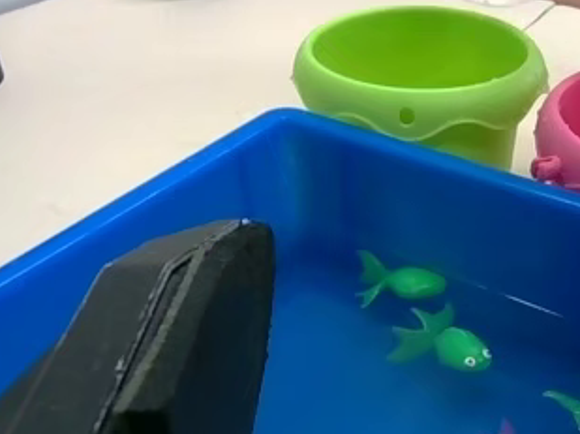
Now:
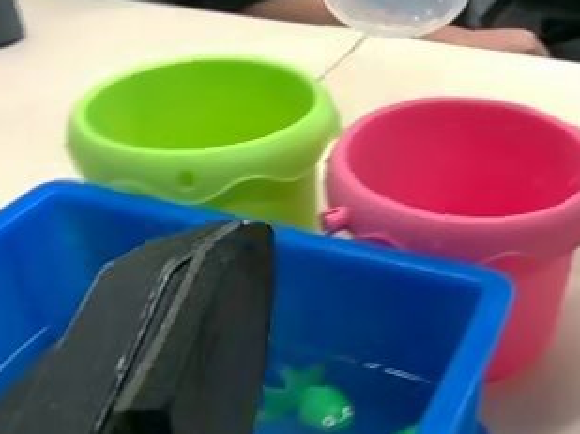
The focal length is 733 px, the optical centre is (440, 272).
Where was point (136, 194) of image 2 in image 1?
[357, 127]
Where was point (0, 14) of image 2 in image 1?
out of view
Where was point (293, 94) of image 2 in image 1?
[507, 47]
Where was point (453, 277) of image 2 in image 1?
out of view
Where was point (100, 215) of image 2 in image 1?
[323, 143]
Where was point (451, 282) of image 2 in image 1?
out of view
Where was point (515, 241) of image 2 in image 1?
out of view
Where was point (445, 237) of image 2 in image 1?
out of view
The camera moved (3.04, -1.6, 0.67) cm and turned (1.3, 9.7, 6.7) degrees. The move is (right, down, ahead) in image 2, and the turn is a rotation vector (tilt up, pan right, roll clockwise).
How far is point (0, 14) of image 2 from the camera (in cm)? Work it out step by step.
Same point in image 1: out of view, so can't triangulate
Depth ~ 66.3 cm
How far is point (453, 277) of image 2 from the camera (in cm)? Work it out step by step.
Same point in image 1: out of view, so can't triangulate
Depth ~ 26.5 cm
